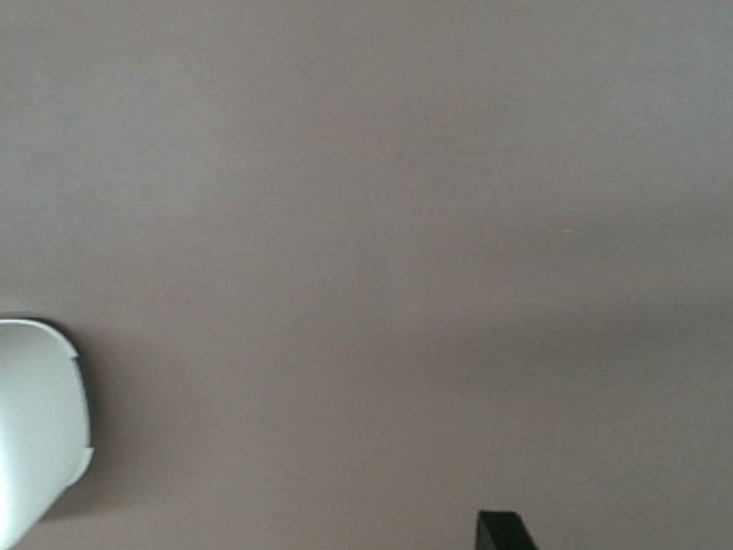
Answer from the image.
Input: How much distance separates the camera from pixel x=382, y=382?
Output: 625 millimeters
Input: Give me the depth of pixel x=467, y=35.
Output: 600 millimeters
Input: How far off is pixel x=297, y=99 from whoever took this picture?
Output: 598 millimeters
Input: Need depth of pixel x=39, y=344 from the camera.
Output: 569 millimeters
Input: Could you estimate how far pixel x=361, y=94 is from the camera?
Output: 600 millimeters
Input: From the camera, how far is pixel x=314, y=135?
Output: 602 millimeters
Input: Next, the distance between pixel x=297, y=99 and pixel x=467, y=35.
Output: 131 millimeters
